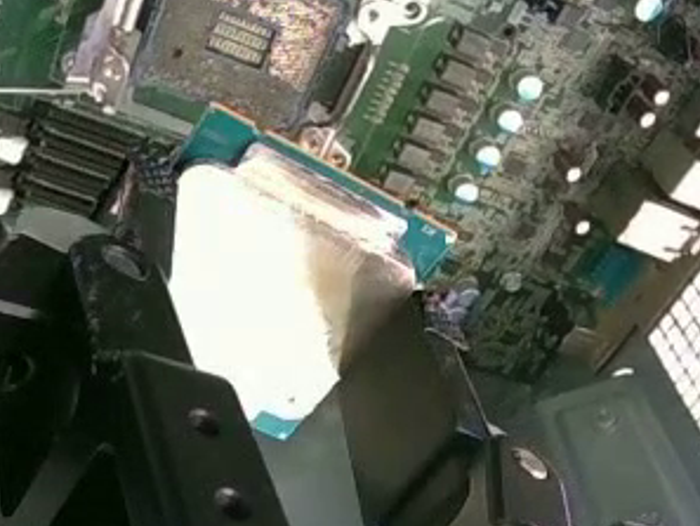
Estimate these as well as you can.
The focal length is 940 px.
| camera-to-surface at (555, 135) distance | 333 mm |
| camera-to-surface at (486, 234) distance | 351 mm |
| camera-to-surface at (552, 522) distance | 106 mm |
| camera-to-surface at (345, 340) distance | 149 mm |
| camera-to-surface at (5, 93) distance | 301 mm |
| camera-to-surface at (156, 522) distance | 73 mm |
